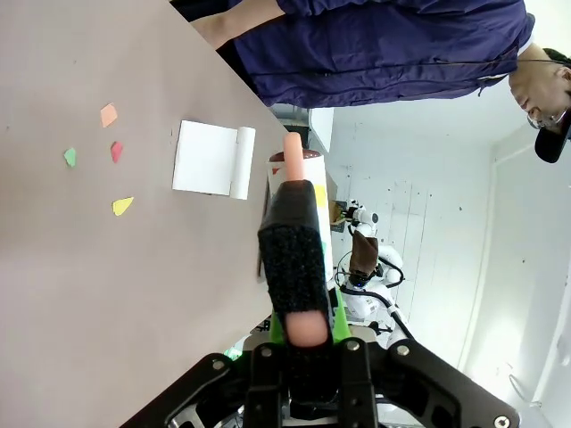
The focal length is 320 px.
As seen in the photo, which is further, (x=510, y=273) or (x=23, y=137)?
(x=510, y=273)

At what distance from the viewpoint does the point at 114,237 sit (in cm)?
33.9

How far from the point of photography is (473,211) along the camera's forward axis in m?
3.619

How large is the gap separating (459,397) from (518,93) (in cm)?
76.5

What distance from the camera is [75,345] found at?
0.929ft

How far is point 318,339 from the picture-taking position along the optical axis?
10.3 centimetres

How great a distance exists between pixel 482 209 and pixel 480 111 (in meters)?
1.262

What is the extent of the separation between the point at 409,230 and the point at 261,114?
3519 mm

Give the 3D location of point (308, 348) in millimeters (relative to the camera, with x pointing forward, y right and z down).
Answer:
(104, 5, 40)

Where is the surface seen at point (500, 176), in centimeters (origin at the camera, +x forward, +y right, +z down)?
(329.2, 251.6, -65.5)

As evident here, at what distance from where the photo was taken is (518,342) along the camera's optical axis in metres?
2.241

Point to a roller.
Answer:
[299,178]

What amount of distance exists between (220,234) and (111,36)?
42.2 cm

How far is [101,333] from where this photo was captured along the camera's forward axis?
325 mm

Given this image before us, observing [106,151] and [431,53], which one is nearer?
[106,151]

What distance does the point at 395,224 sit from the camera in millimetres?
3945

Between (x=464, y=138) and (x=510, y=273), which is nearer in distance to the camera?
(x=510, y=273)

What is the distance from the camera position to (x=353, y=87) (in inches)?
24.79
